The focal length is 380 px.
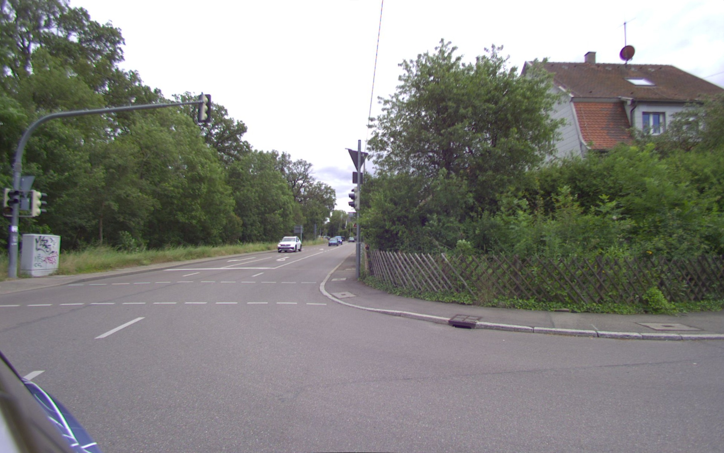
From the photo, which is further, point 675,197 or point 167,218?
point 167,218

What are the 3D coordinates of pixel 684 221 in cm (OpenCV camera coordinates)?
(716, -8, 822)

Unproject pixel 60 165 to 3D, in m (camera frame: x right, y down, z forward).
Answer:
(-14.37, -2.83, 18.28)

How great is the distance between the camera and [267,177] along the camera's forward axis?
175ft

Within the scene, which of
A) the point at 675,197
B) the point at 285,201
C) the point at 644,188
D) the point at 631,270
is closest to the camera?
the point at 631,270

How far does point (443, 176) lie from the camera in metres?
12.4

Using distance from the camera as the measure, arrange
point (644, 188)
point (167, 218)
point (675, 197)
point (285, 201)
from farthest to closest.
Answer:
point (285, 201), point (167, 218), point (644, 188), point (675, 197)

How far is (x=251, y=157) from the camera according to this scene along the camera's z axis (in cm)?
5367

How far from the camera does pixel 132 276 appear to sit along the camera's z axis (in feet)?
50.4

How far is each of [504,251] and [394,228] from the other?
3113 millimetres

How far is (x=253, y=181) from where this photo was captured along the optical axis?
54.4 meters

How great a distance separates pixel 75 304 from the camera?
858cm

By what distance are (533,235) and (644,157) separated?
341cm

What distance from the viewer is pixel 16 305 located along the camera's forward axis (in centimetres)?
844

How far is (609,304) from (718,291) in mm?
2242

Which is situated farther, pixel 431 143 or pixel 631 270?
pixel 431 143

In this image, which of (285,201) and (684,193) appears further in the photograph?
(285,201)

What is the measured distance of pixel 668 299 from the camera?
7259 mm

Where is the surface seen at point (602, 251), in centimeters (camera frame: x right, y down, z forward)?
(592, 61, 905)

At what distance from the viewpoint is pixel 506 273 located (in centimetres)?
823

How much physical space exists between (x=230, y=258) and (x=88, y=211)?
9.46 meters

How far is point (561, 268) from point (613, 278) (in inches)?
41.1

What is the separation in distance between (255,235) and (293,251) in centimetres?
1440
